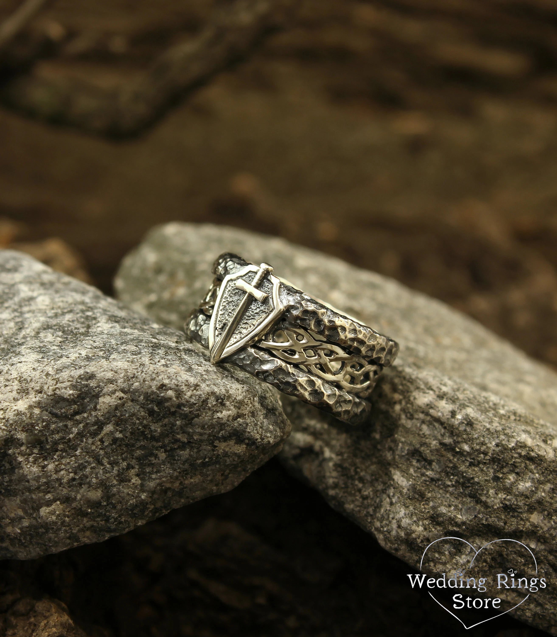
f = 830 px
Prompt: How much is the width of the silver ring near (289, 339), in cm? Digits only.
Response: 1.0

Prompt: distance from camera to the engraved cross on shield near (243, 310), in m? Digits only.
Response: 0.090

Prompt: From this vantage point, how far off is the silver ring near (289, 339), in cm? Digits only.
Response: 9.1

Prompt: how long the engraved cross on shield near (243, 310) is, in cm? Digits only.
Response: 1.2

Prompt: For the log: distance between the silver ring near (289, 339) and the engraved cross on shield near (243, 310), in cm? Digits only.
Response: 0.6

